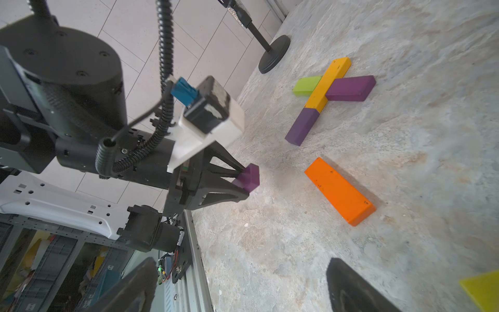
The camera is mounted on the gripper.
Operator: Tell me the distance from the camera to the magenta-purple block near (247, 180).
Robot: About 0.254 m
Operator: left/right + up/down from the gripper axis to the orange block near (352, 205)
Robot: 0.116 m to the right, then 0.030 m down
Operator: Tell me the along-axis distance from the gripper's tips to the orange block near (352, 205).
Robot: About 0.087 m
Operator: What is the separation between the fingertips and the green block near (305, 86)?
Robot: About 0.336 m
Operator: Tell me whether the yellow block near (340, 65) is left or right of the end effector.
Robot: Right
